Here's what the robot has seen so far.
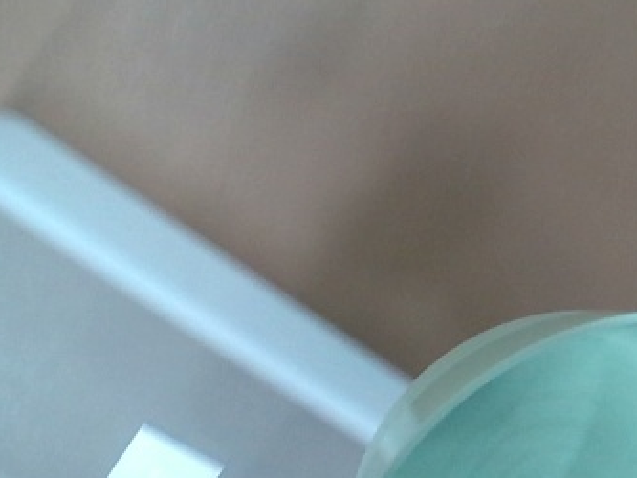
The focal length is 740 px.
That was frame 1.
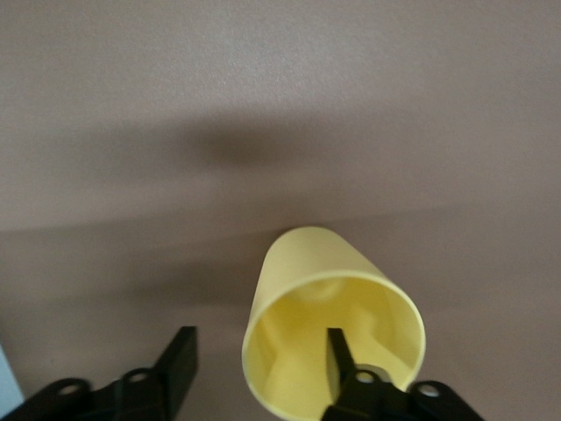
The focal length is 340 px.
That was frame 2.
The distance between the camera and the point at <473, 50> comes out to 7.3 inches.
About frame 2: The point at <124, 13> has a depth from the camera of 6.6 inches.
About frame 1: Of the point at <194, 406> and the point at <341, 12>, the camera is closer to the point at <341, 12>.
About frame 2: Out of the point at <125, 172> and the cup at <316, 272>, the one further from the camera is the point at <125, 172>.
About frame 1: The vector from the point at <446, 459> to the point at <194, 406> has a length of 8.1 inches.
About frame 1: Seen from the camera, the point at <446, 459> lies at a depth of 7.2 inches.
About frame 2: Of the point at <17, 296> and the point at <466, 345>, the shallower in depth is the point at <17, 296>.
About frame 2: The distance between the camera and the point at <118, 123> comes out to 7.2 inches.
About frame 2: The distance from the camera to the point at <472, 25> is 7.1 inches.
